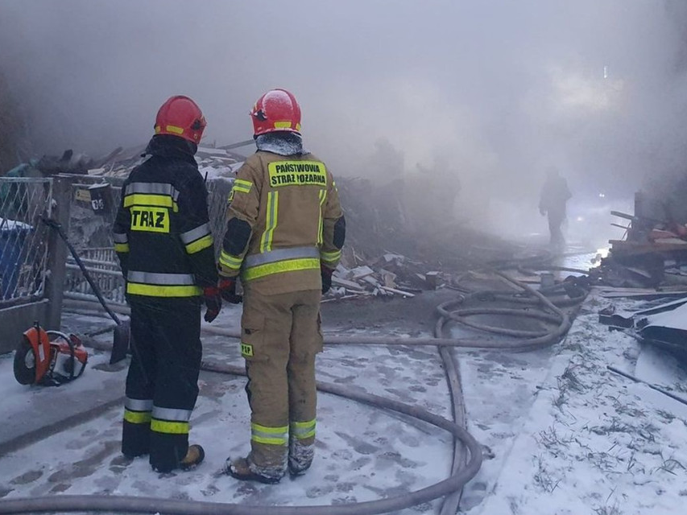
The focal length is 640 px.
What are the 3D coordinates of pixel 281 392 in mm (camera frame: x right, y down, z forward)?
(-302, 652, 3099)

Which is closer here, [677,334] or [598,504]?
[598,504]

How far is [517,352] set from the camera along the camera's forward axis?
609cm

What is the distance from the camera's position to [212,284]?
316 cm

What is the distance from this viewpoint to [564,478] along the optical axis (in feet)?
11.0

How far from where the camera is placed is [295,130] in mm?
3169

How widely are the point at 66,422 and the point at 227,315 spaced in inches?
126

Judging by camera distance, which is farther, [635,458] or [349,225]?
[349,225]

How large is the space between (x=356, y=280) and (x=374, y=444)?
18.3 feet

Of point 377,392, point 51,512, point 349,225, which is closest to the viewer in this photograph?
point 51,512

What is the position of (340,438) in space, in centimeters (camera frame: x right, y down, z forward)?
(-2, 106, 378)

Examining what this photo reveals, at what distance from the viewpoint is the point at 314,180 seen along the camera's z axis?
318 cm

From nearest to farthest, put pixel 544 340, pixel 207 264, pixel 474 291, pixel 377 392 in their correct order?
pixel 207 264
pixel 377 392
pixel 544 340
pixel 474 291

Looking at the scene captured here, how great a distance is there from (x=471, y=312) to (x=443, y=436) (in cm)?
380

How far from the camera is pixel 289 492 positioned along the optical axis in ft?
10.1

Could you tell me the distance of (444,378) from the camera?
5.16 m

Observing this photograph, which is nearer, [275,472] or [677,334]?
[275,472]

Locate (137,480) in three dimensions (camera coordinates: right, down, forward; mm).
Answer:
(-997, 1082, 3040)

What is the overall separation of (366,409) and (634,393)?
6.66ft

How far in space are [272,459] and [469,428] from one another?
4.84ft

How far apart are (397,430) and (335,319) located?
3.38 meters

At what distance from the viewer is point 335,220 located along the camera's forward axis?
337 centimetres

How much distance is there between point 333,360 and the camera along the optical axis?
545cm
